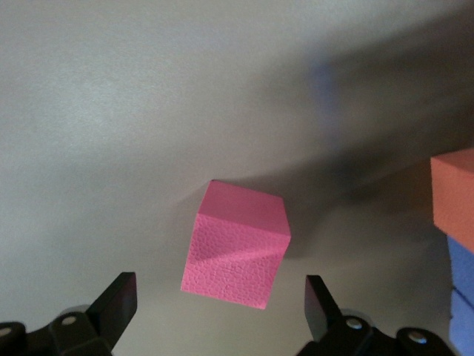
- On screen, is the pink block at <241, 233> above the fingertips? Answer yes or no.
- Yes.
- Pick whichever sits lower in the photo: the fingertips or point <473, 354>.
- Point <473, 354>.
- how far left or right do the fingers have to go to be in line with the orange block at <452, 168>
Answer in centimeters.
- 15.5 centimeters right.
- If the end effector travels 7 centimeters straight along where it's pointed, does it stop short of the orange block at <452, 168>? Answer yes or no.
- No.
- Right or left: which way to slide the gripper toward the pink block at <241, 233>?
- Right.
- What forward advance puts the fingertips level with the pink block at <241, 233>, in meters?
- 0.015 meters.
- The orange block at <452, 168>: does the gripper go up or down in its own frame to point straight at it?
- Up.
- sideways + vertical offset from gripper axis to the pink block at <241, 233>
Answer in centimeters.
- 1.1 centimeters right, then 2.9 centimeters up.
